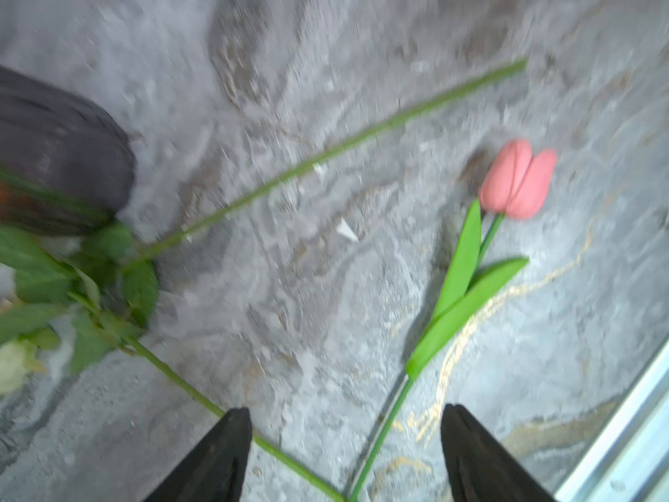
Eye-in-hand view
What depth does the camera see the spot at (295, 309) at? In mm, please.
218mm
How far away does the spot at (464, 200) sit from the point where this was shot? In mm, please.
199mm
Depth estimate for the spot at (397, 290), please. In mm, please.
207mm
